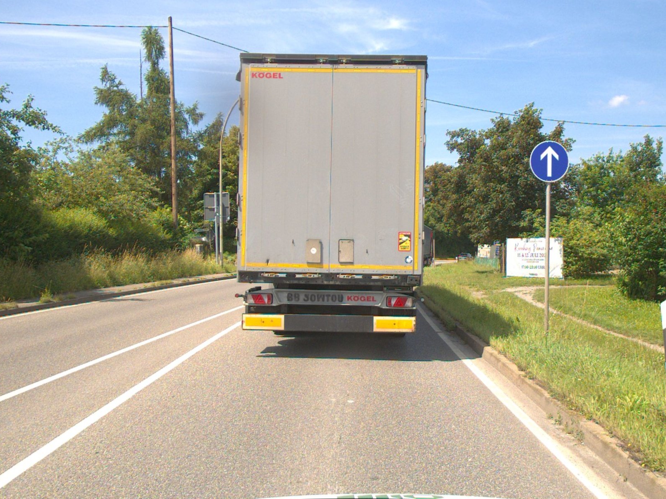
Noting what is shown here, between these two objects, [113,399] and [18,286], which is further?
[18,286]

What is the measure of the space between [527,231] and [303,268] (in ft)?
92.4

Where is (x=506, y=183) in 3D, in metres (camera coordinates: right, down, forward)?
(9.15, -3.31, 35.18)

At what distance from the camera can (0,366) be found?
847 cm

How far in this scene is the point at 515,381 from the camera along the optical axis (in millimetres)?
7776

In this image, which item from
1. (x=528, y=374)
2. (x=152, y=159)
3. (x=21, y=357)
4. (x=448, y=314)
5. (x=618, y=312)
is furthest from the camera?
(x=152, y=159)

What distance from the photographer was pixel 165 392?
7038 mm

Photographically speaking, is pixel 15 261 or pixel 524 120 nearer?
pixel 15 261

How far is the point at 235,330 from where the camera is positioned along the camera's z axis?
40.4 feet

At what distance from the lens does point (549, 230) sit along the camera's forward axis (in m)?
31.5

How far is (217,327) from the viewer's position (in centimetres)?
1282

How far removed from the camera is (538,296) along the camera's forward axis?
22.8 m

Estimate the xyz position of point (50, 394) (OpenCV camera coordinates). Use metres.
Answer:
(-2.87, 1.41, 6.94)

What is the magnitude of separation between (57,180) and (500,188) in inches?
865

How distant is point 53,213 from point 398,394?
1841cm

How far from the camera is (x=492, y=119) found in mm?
37550

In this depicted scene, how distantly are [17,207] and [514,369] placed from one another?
16207 mm

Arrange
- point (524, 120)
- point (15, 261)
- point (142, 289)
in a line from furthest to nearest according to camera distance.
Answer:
1. point (524, 120)
2. point (142, 289)
3. point (15, 261)

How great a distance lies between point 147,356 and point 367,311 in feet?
10.5

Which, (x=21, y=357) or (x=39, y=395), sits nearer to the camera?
(x=39, y=395)

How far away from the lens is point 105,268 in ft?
73.5

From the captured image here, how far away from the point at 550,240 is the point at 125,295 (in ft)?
62.6

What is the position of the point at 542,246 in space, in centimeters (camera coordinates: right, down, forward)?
(965, -12, 3068)
